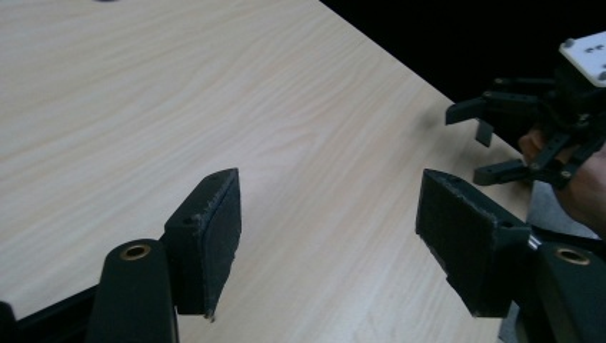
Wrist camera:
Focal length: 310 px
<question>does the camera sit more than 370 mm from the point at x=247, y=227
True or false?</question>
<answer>False</answer>
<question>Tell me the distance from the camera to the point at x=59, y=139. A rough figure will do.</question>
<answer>~231 mm</answer>
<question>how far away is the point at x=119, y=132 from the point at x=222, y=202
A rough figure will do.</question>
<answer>~214 mm</answer>
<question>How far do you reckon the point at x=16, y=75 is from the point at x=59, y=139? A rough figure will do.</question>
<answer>~73 mm</answer>
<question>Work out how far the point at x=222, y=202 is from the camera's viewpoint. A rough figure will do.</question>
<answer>~81 mm</answer>
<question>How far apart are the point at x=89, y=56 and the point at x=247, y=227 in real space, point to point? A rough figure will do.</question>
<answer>~216 mm</answer>
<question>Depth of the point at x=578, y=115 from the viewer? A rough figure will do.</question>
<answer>~273 mm</answer>
